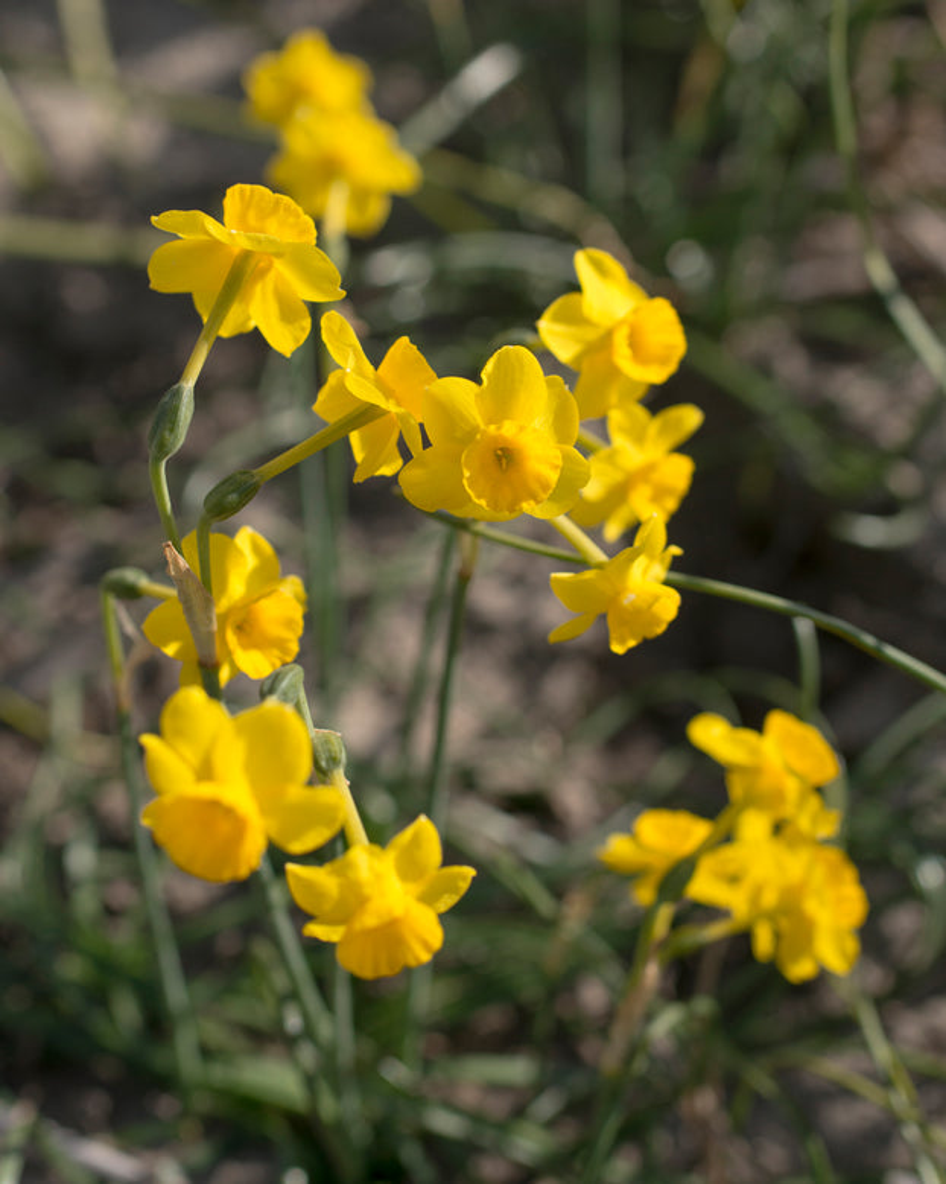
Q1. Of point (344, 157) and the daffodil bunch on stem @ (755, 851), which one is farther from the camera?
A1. point (344, 157)

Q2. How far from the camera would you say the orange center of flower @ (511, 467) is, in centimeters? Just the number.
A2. 22

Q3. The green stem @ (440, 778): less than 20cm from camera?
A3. no

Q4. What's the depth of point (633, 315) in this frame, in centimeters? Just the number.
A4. 25

